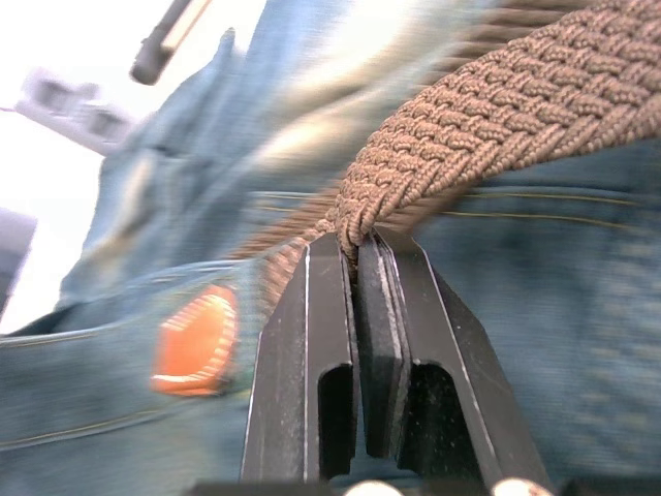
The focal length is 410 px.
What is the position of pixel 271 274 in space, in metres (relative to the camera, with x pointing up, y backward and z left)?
(-0.009, -0.114, 0.016)

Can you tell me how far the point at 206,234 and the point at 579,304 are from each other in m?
0.139

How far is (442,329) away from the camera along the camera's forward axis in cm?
6.2

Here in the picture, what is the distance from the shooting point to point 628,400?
0.080 m

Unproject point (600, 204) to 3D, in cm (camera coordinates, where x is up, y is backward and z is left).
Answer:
(0.9, -9.4, -6.4)

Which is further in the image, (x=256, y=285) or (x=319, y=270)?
(x=256, y=285)

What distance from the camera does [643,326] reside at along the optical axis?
3.20 inches

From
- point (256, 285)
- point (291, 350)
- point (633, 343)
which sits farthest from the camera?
point (256, 285)

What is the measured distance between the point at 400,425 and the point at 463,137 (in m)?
0.049

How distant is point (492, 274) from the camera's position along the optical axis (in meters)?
0.103

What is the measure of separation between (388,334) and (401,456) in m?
0.020

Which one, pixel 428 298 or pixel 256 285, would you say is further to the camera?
pixel 256 285

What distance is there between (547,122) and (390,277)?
0.118 feet

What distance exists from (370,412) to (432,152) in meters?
0.046

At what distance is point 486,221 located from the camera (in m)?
0.104

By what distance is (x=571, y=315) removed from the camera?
9.1 centimetres

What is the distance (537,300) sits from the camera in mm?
96

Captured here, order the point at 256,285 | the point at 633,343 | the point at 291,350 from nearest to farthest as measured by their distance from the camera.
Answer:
1. the point at 291,350
2. the point at 633,343
3. the point at 256,285

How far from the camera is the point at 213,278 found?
0.144 m

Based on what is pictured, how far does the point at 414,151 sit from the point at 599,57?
33mm

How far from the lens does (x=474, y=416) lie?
5.3 centimetres

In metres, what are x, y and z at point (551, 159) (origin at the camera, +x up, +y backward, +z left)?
(0.013, -0.065, -0.036)

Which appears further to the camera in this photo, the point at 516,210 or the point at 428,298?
the point at 516,210
